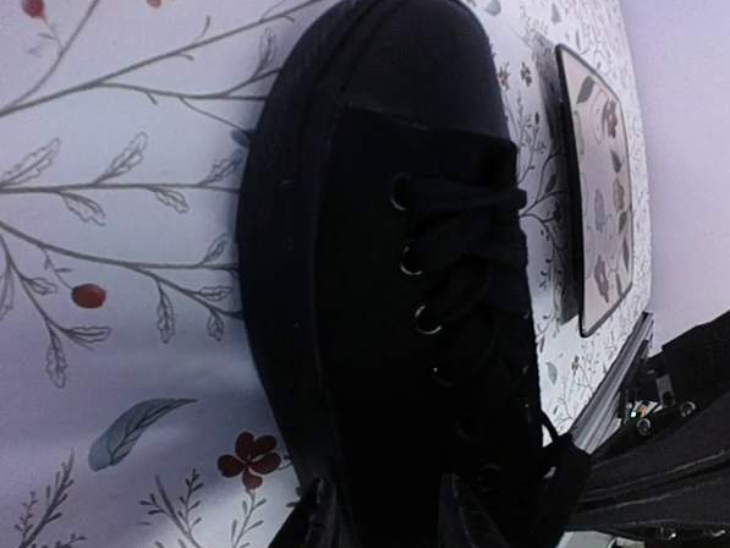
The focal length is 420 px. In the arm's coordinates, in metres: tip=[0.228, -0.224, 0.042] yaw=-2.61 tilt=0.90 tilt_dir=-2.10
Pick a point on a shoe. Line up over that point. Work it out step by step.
Shoe: at (382, 240)
Going straight down, the gripper lands at: (364, 483)
Offset right in the picture ≈ 0.003 m
Offset up in the picture ≈ 0.062 m
Picture right, in the arm's axes = (cos(yaw), sin(yaw)) = (cos(-2.61), sin(-2.61)) = (-0.862, -0.507)
Picture up, in the arm's axes = (-sin(yaw), cos(yaw)) = (0.507, -0.862)
Move = offset right × picture right + offset up × picture up = 0.003 × (-0.862, -0.507) + 0.062 × (0.507, -0.862) = (0.029, -0.055) m
Target = tip + move = (0.228, -0.224) + (0.029, -0.055) = (0.257, -0.279) m
Length of the move = √(0.029² + (-0.055)²) = 0.062 m
Lined up already (within 0.02 m)? 0.062 ≥ 0.02, so no
